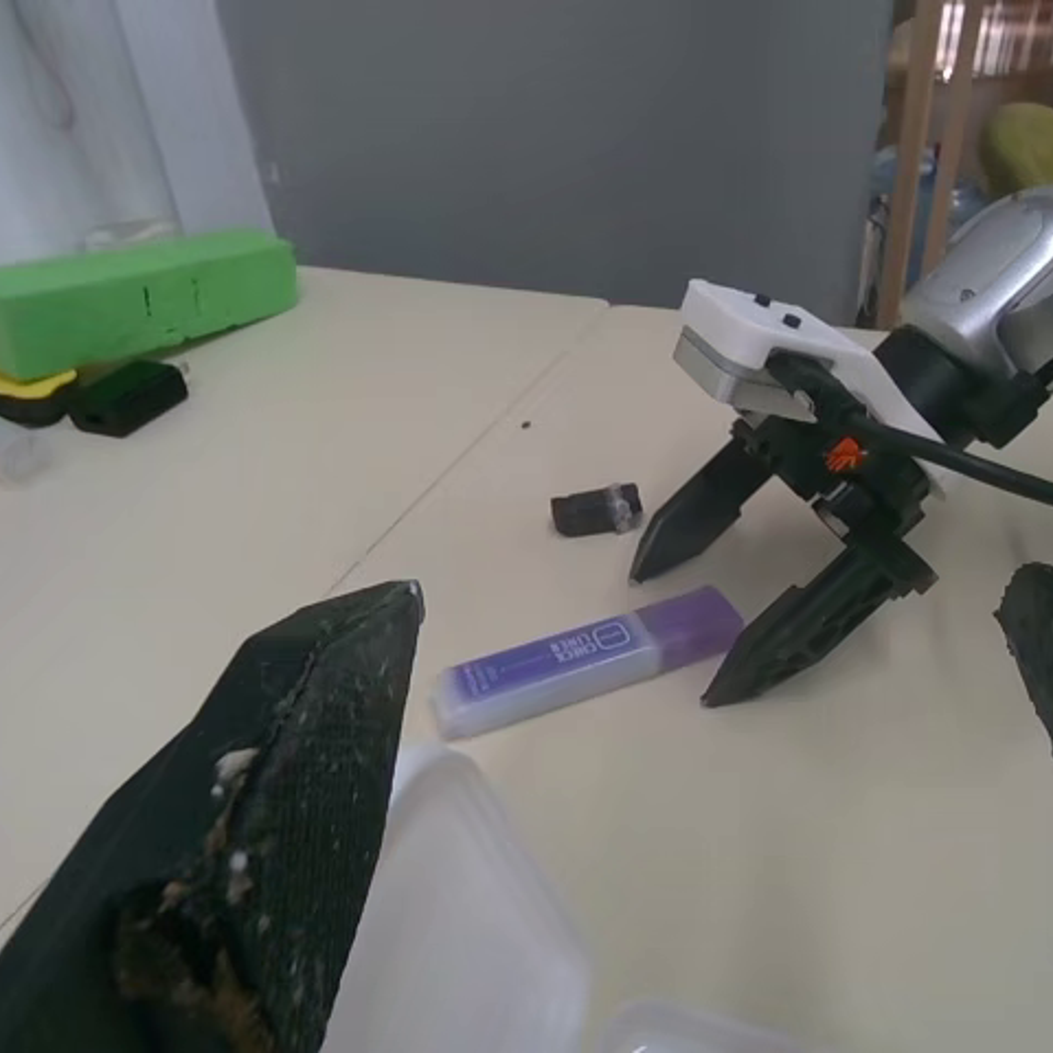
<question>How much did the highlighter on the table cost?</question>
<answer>I can't tell from the photo what the highlighter cost.</answer>
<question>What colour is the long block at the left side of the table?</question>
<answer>The long block on the left is bright green.</answer>
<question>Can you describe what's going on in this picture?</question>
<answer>A robot arm with a dark two-fingered gripper reaches down to a pale tabletop near a marker, with a few other items around and another dark gripper finger close to the camera.</answer>
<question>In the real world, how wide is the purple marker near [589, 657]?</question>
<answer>Roughly 1.0 in</answer>
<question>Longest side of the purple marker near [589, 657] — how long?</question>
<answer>Roughly 4.3 in</answer>
